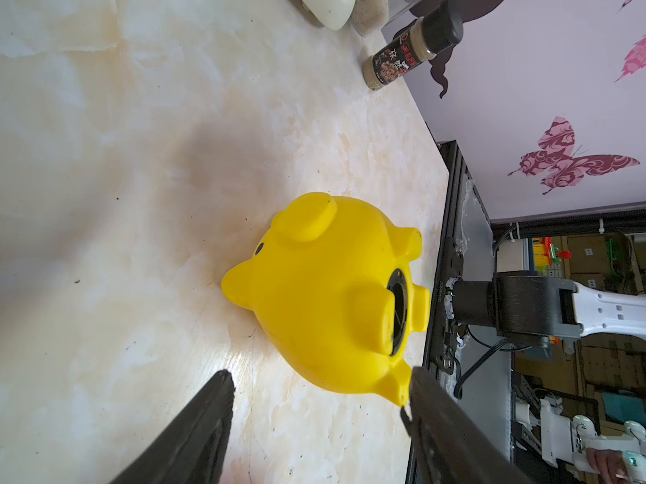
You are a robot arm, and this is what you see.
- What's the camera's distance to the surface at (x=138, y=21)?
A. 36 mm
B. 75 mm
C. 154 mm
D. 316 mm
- C.
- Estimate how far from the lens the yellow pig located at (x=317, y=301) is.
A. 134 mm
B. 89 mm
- A.
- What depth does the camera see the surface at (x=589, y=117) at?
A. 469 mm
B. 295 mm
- A.
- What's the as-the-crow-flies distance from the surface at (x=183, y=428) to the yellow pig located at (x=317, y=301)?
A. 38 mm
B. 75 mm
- B.
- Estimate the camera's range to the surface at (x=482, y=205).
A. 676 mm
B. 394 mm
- A.
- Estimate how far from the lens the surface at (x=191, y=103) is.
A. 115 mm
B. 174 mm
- B.
